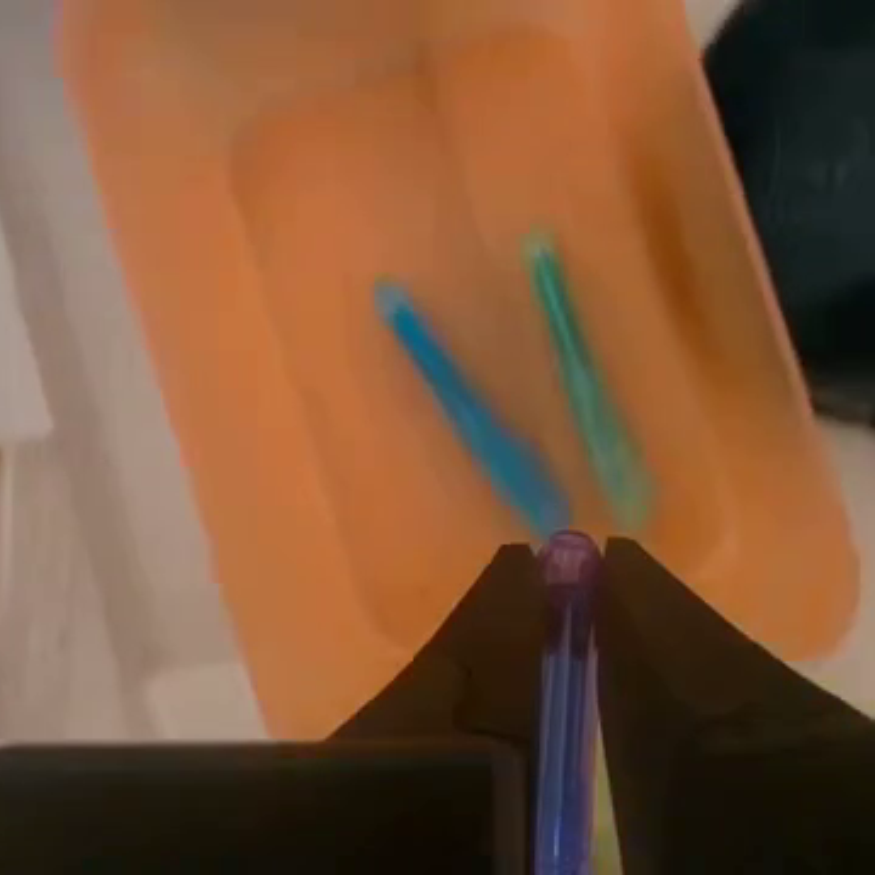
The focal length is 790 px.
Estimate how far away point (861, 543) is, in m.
0.22
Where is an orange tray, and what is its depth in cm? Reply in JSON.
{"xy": [341, 142], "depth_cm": 22.9}
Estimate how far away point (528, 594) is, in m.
0.09
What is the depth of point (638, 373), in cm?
22.5
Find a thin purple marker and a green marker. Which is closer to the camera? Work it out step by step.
Thin purple marker: at (569, 555), depth ≈ 10.3 cm
Green marker: at (606, 441), depth ≈ 22.1 cm
Compare the depths: 10.3 < 22.1
Answer: thin purple marker
